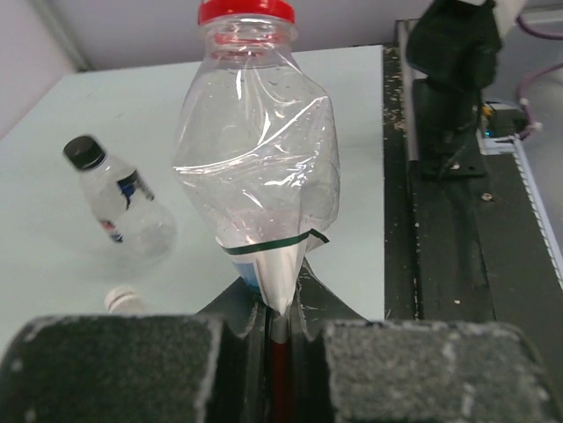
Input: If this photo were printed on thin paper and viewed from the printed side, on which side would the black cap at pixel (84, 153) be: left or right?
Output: Left
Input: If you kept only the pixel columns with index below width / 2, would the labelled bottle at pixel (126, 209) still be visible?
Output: Yes
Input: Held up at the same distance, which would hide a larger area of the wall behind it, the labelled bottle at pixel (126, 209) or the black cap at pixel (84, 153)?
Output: The labelled bottle
